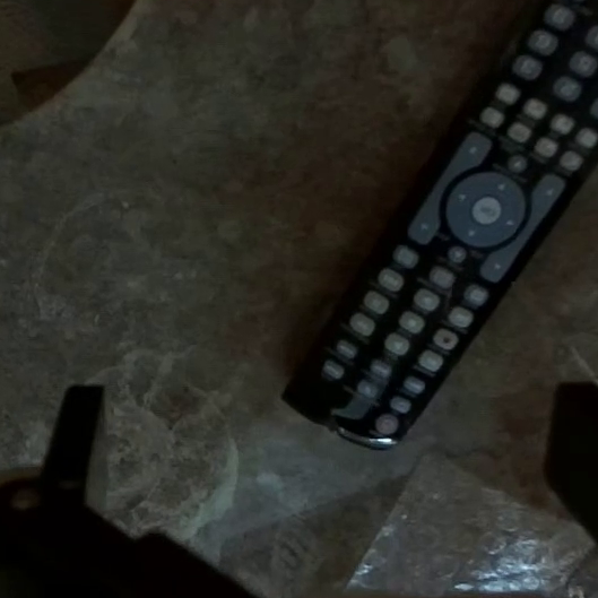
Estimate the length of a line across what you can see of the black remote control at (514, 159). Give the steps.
Actual span ≈ 4.5 cm
Edges: (454, 122), (572, 195)
Span in the image = √((572 - 454)² + (195 - 122)²) = 139 px
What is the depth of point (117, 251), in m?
0.329
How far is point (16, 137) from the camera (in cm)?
32.2
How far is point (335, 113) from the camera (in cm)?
29.8
